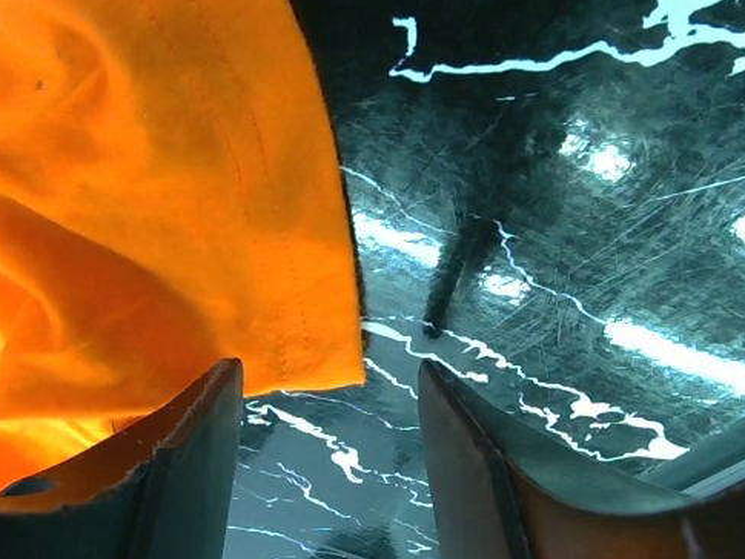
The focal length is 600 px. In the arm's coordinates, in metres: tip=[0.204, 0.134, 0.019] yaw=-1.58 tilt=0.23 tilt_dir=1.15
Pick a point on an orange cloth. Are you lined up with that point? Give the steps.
Orange cloth: pixel (92, 198)
Going straight down, the gripper lands at: (334, 359)
Gap right in the picture ~ -0.049 m
Gap up in the picture ~ 0.047 m
Picture right, in the arm's axes = (cos(yaw), sin(yaw)) = (cos(-1.58), sin(-1.58)) = (-0.009, -1.000)
Picture up, in the arm's axes = (-sin(yaw), cos(yaw)) = (1.000, -0.009)
Move = gap right * picture right + gap up * picture up = -0.049 * (-0.009, -1.000) + 0.047 * (1.000, -0.009) = (0.047, 0.049) m
New position = tip + move = (0.204, 0.134) + (0.047, 0.049) = (0.251, 0.183) m
Distance to move = sqrt(0.047**2 + 0.049**2) = 0.068 m
Lined up (within 0.02 m)? 0.068 >= 0.02, so no
